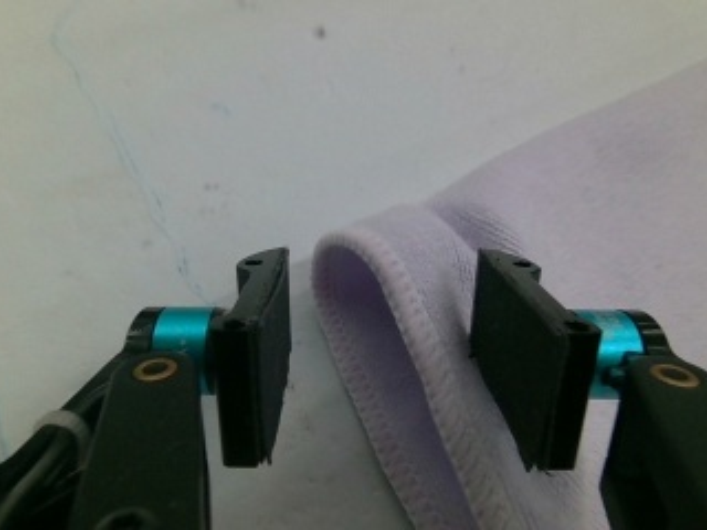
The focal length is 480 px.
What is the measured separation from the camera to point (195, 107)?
0.532 feet

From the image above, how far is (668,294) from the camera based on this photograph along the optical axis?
0.14 m

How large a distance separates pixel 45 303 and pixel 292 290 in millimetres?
64

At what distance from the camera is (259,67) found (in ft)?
0.58

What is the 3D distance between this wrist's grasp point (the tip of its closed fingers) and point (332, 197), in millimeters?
48

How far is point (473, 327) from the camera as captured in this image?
0.321 feet

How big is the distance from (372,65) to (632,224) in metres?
0.11

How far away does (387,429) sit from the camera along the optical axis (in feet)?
0.32

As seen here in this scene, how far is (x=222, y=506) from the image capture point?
102mm

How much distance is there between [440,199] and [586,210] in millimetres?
51

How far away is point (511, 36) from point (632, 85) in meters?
0.05

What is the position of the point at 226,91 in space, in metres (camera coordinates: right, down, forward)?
(-0.045, -0.062, 0.168)

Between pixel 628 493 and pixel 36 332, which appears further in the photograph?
pixel 36 332

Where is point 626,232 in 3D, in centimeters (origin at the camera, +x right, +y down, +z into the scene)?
(8.8, -1.0, 15.7)

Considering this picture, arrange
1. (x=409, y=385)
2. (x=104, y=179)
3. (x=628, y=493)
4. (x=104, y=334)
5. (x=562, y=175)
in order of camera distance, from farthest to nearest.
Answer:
1. (x=562, y=175)
2. (x=104, y=179)
3. (x=104, y=334)
4. (x=409, y=385)
5. (x=628, y=493)

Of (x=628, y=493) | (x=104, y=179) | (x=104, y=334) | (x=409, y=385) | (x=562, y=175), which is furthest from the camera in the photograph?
(x=562, y=175)

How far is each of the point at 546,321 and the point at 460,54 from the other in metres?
0.16

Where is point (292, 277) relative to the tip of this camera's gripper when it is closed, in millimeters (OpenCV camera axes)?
(-23, -3, 20)

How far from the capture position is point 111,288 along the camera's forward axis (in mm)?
124

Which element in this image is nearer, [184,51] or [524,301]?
[524,301]

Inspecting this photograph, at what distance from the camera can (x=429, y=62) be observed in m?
0.19

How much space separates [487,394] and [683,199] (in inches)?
5.13

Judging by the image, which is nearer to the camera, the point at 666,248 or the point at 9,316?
the point at 9,316

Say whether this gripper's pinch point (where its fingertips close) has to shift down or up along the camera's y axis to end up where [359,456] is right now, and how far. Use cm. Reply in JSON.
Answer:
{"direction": "down", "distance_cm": 3.8}

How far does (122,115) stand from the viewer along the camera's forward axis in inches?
6.13

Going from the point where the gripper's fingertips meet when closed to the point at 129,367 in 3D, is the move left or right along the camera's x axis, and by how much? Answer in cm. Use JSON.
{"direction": "left", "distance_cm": 3.8}

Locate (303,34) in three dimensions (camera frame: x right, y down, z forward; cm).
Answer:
(-2.0, -9.3, 19.1)
